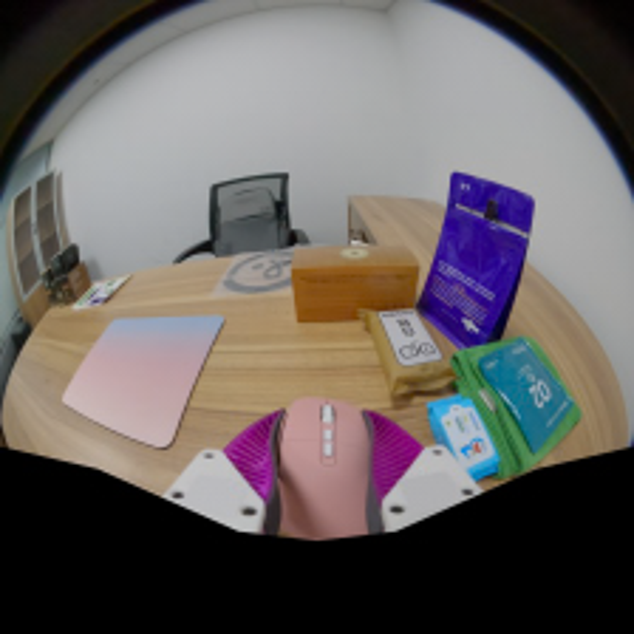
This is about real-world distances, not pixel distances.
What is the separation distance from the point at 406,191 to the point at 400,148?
0.983 ft

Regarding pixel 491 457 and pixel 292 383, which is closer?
pixel 491 457

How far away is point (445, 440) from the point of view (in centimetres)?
15.9

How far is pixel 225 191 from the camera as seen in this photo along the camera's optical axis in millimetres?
1093

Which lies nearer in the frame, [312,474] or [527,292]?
[312,474]

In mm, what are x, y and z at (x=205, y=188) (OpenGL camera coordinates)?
(-760, 868, -1388)

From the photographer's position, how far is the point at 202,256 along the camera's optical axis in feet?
4.997

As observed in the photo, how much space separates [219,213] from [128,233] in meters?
1.218

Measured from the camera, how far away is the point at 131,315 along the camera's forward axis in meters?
0.361

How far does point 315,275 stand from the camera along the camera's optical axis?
0.918ft

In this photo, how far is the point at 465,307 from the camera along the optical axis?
247 mm

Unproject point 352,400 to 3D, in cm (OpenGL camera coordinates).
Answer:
(3.2, -7.7, -21.8)

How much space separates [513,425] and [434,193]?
167.8 centimetres

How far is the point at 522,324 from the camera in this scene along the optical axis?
282 millimetres

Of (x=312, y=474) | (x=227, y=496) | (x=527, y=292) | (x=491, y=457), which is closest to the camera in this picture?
(x=227, y=496)

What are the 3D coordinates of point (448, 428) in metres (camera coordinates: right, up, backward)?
(0.104, -0.089, -0.162)

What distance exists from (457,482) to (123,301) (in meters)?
0.597

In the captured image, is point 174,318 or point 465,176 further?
point 174,318

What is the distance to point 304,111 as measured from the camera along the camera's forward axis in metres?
1.112

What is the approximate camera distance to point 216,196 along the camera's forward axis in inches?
43.15

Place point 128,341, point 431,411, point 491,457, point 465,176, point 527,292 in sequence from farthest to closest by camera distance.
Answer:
1. point 527,292
2. point 128,341
3. point 465,176
4. point 431,411
5. point 491,457

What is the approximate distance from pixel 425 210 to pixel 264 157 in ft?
3.427

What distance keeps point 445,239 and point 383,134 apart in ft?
4.646
